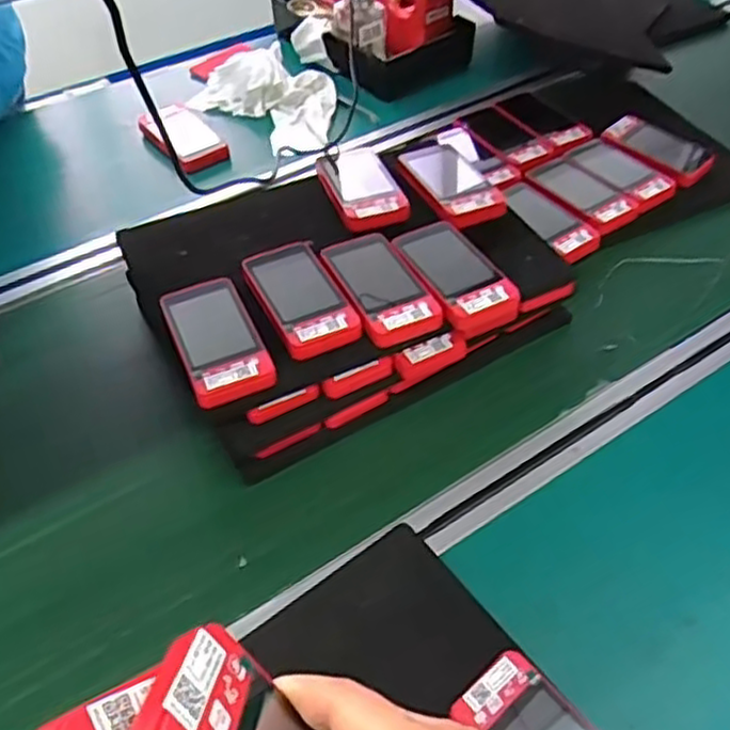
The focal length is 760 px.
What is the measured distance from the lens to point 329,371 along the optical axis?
1.972ft

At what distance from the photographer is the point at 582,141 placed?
0.851m

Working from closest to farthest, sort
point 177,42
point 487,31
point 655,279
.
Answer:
1. point 655,279
2. point 487,31
3. point 177,42

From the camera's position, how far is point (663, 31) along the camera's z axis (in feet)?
3.767

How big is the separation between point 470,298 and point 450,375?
0.081 m

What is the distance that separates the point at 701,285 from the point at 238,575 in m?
0.511

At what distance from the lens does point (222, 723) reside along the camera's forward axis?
0.222 meters

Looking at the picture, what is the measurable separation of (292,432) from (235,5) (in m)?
0.860

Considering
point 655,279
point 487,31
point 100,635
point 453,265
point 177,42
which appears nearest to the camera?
point 100,635

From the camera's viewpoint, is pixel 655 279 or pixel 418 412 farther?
pixel 655 279

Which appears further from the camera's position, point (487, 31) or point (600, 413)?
point (487, 31)

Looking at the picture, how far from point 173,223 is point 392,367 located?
0.251 metres

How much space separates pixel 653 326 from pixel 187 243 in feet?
1.460

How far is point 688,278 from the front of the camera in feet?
2.419

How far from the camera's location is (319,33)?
0.970 metres

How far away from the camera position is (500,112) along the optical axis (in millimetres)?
902

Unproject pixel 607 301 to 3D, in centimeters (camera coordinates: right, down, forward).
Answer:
(23.4, -6.1, 72.9)

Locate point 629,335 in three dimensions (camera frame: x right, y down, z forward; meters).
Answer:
(0.249, -0.028, 0.715)

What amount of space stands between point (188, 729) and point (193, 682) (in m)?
0.017

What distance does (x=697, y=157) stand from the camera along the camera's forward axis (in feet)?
2.738

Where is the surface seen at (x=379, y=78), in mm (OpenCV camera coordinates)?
(19, -370, 979)

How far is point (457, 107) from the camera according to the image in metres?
0.930
